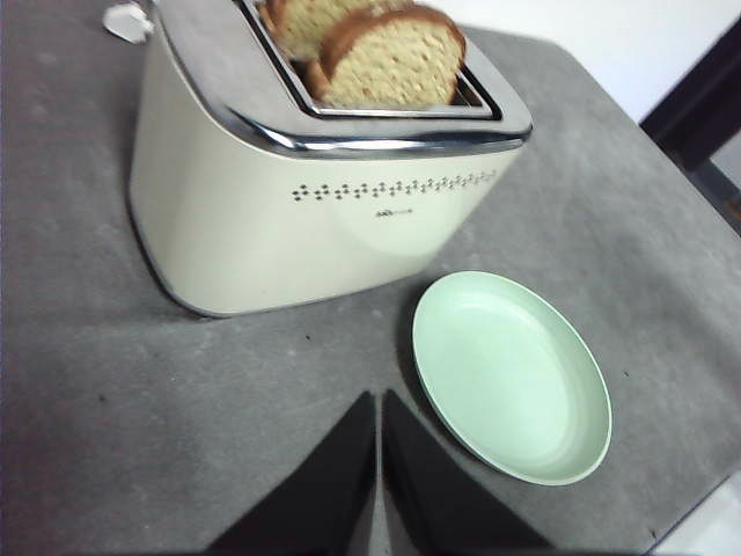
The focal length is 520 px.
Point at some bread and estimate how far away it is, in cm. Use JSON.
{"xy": [387, 57], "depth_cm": 30.9}
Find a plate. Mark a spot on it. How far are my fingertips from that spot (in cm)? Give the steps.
Where the fingertips would meet: at (383, 404), depth ~ 12.3 cm
Plate: at (513, 381), depth ~ 47.9 cm
Ahead = object depth - fingertip depth = 47.9 - 12.3 = 35.6 cm
Right of the fingertips ~ 12.1 cm
Down from the fingertips ~ 6.4 cm
Straight-line distance = sqrt(ahead**2 + right**2 + down**2) = sqrt(35.6**2 + 12.1**2 + 6.4**2) = 38.1 cm
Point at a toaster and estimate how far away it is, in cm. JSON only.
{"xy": [273, 199], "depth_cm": 28.7}
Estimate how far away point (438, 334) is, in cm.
47.1
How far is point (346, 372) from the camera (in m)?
0.413
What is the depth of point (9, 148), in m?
0.406
